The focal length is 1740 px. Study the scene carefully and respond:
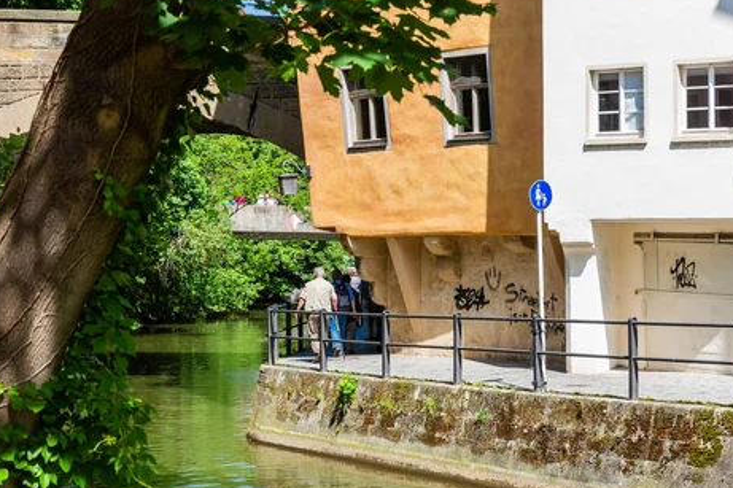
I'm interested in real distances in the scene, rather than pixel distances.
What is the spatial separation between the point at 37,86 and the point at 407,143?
11.0 meters

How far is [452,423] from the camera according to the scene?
2089 centimetres

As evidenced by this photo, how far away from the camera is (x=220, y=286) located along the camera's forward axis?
60.8 m

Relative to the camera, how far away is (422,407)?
843 inches

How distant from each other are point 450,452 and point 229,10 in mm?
14401

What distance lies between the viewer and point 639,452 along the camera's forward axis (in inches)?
710

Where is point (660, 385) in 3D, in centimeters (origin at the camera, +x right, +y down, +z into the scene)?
(354, 171, 2095)

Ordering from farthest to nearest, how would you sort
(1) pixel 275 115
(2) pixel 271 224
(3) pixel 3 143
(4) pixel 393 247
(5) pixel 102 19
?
(2) pixel 271 224 > (1) pixel 275 115 > (4) pixel 393 247 > (3) pixel 3 143 > (5) pixel 102 19

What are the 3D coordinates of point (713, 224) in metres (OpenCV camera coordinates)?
(4.63, -0.25, 23.26)

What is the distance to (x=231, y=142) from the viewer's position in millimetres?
73682

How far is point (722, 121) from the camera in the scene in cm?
2262

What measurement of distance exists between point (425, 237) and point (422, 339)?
187 cm

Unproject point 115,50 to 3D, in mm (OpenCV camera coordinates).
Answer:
(-1041, -803, 7189)

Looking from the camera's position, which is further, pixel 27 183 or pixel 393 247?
pixel 393 247

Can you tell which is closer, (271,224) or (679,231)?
(679,231)

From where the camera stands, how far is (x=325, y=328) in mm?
24839

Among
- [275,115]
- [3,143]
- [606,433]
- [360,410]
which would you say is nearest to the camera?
[3,143]

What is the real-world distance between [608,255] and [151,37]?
58.5 feet

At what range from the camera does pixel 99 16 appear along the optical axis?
7.21 meters

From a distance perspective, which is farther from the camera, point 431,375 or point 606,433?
point 431,375

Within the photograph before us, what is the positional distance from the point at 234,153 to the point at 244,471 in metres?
53.3

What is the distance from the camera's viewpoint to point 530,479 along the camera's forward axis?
19.3 metres

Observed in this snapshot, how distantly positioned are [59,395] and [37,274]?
0.76m
